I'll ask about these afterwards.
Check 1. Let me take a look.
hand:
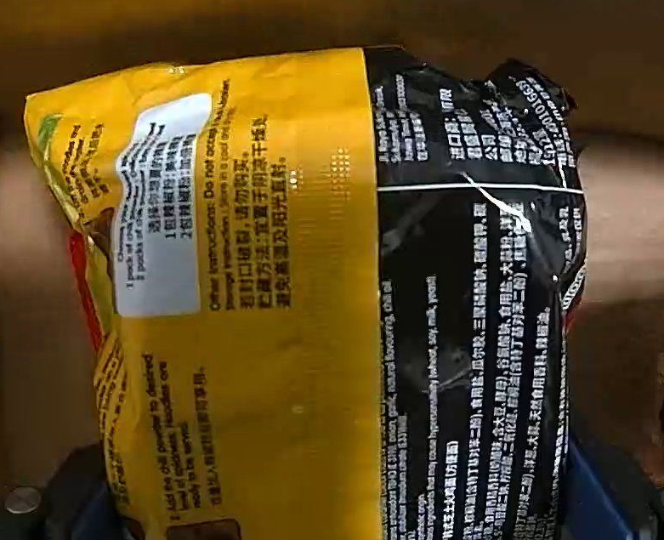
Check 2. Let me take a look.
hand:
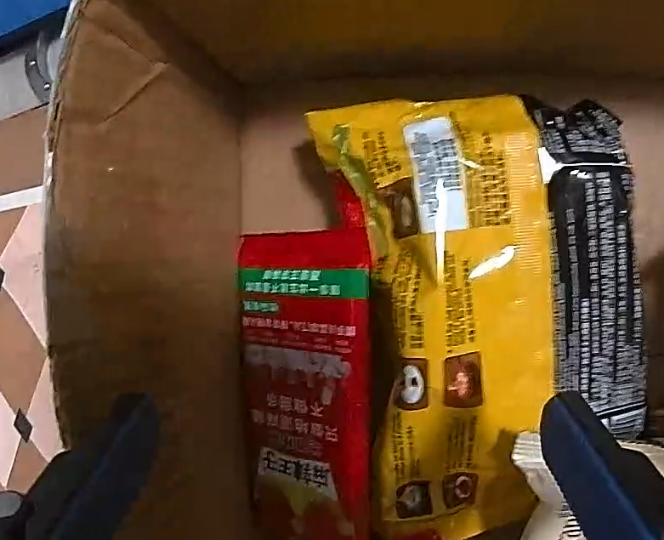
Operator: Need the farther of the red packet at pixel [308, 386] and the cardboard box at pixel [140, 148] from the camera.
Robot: The red packet.
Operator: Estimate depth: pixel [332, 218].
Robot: 0.183 m.
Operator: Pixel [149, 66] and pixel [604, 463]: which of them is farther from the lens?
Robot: Pixel [149, 66].
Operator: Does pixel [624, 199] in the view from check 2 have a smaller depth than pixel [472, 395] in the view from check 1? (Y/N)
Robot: N.
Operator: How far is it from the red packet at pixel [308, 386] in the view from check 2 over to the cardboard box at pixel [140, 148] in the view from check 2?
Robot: 0.089 m.
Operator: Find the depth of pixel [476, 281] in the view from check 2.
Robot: 0.138 m.
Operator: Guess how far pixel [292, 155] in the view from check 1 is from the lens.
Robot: 0.075 m.
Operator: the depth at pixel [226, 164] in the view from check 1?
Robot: 0.076 m.
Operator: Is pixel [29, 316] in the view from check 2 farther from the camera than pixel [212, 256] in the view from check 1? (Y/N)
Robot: Y.
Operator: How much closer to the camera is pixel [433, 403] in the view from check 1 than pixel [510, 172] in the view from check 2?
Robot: 0.059 m.
